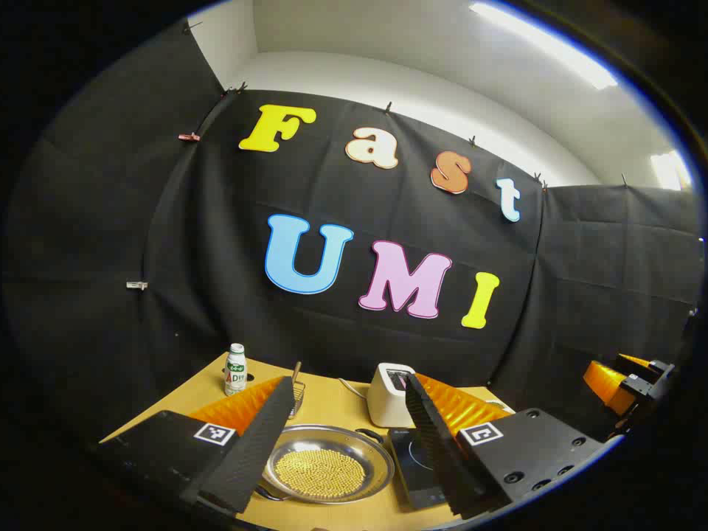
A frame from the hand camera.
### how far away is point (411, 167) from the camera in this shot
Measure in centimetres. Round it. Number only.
95

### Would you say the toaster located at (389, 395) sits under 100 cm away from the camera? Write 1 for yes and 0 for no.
1

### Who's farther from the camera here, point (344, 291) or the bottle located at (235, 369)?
point (344, 291)

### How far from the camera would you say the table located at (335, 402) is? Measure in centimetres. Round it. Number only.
67

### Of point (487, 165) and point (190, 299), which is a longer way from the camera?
point (487, 165)

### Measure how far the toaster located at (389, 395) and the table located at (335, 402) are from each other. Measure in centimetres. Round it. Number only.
24

